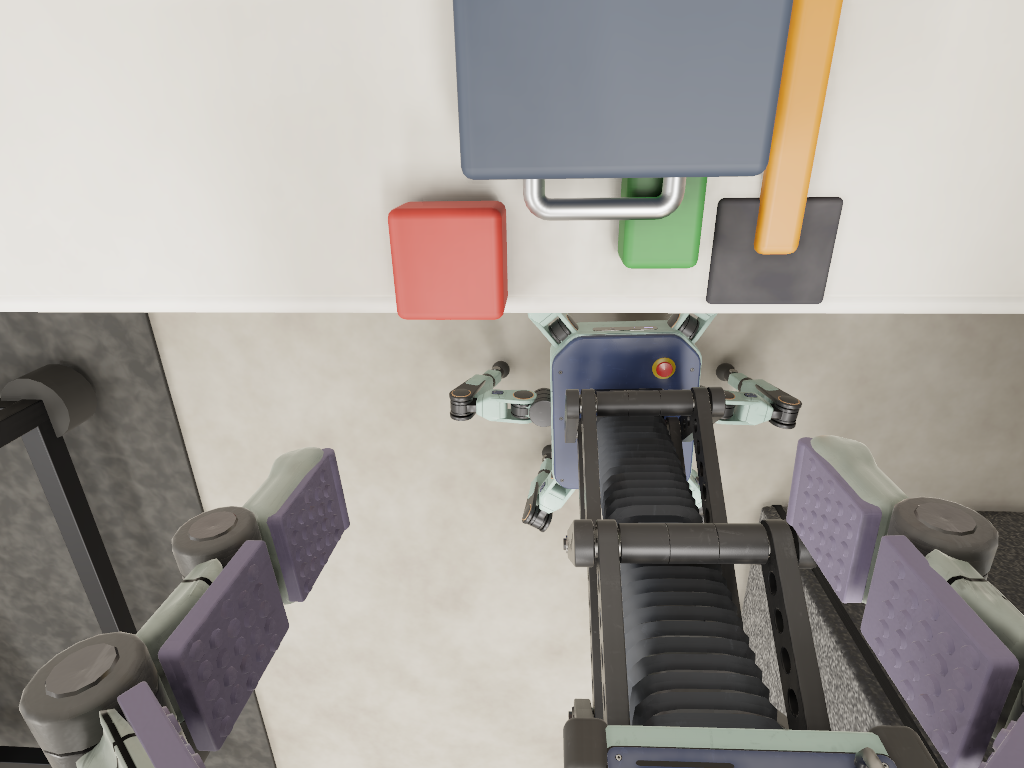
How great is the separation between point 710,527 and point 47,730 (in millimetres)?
629

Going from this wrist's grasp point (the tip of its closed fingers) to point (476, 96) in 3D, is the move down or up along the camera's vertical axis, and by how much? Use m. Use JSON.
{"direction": "up", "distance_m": 0.194}

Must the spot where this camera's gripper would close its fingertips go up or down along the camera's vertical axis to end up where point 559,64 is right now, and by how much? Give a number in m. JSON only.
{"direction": "up", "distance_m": 0.207}

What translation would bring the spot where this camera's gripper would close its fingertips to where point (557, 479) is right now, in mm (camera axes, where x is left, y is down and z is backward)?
(-93, 195, -1173)

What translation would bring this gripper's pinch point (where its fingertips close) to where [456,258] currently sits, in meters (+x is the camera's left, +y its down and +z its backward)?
(0.055, -0.122, -0.312)

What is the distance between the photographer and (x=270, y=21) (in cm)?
44.0

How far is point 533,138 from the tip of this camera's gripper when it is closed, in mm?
271

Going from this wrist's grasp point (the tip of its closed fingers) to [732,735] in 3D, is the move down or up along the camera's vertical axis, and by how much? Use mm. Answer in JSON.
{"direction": "down", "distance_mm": 265}

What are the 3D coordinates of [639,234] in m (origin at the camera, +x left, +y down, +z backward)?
(-0.099, -0.116, -0.443)

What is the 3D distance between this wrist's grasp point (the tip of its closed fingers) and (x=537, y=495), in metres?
1.338

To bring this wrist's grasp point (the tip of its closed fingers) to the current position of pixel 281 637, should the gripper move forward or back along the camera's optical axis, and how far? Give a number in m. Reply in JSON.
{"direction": "back", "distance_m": 0.026}

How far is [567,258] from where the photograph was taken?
499mm

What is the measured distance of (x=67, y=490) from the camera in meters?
1.569

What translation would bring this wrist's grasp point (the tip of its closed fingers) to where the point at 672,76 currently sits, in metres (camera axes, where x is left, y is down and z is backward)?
(-0.081, -0.200, -0.191)

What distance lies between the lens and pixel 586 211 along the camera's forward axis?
412mm

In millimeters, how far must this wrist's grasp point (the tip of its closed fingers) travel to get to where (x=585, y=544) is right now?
511

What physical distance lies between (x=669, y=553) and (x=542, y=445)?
39.31 inches

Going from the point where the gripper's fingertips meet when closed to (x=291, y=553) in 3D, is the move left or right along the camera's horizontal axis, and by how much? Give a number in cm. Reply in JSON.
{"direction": "left", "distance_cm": 5.6}

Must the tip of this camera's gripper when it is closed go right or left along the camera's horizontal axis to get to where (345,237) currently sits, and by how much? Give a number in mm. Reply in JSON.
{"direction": "left", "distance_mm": 158}

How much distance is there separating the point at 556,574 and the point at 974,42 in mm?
1632
